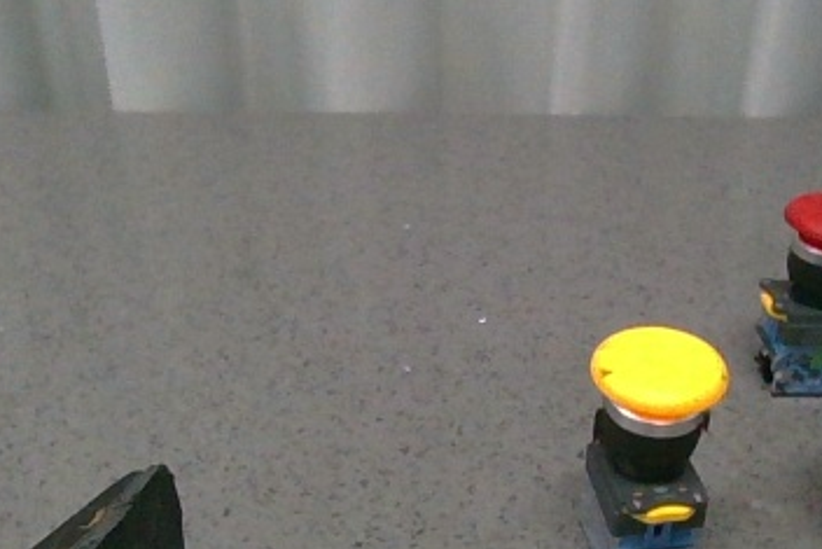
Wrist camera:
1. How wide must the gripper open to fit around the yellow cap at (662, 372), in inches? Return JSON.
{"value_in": 1.5}
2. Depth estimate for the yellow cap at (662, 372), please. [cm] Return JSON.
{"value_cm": 26.6}
